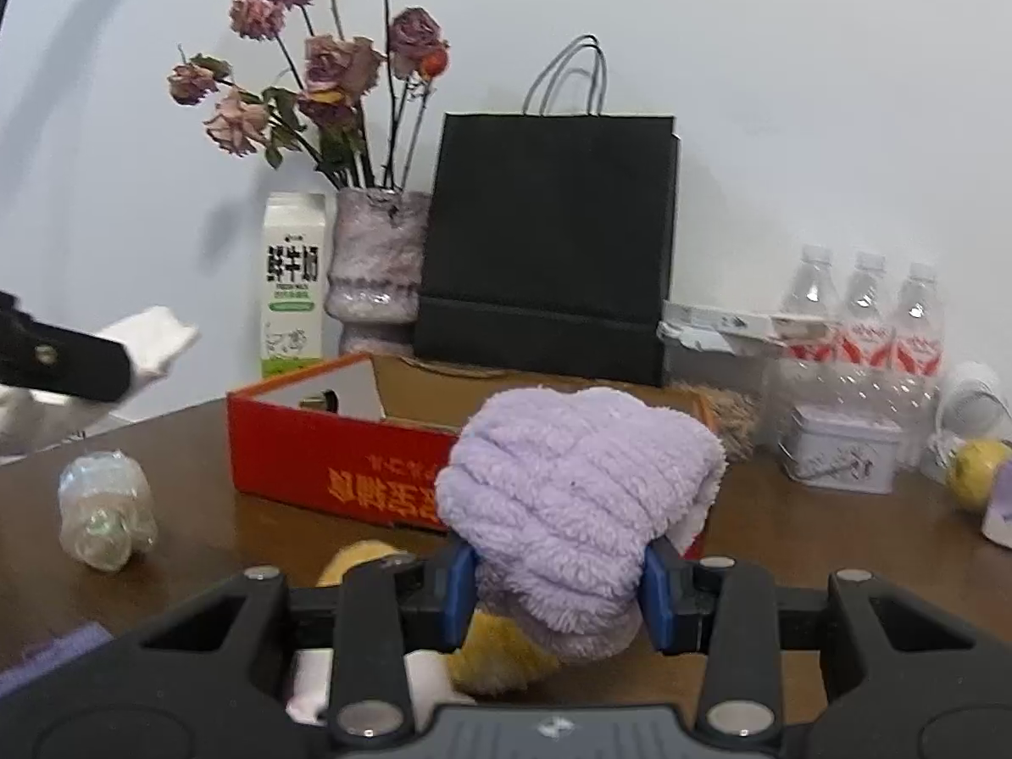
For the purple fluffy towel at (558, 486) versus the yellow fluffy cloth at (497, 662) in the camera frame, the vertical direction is up.
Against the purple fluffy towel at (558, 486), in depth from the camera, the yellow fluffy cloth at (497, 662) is farther.
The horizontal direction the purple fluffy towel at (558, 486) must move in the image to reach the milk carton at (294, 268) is left.
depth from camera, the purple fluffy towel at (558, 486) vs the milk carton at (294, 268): closer
